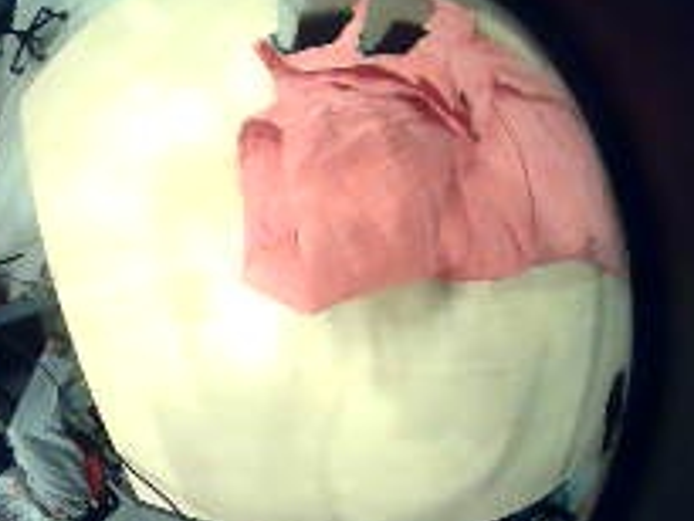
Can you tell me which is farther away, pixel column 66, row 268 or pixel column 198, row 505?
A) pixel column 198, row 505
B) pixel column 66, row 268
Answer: A)
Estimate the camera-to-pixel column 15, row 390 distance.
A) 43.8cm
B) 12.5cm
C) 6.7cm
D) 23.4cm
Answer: A)
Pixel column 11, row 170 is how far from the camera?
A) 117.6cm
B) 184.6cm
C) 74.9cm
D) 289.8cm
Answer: C)
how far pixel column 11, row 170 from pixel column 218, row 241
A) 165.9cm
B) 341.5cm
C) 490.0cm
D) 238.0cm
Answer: D)
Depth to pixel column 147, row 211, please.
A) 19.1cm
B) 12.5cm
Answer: A)
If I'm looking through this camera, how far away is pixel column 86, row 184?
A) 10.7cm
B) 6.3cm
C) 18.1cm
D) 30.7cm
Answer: C)
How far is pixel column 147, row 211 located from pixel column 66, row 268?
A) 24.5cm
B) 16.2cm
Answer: B)
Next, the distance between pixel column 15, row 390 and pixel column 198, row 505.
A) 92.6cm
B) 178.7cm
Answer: B)
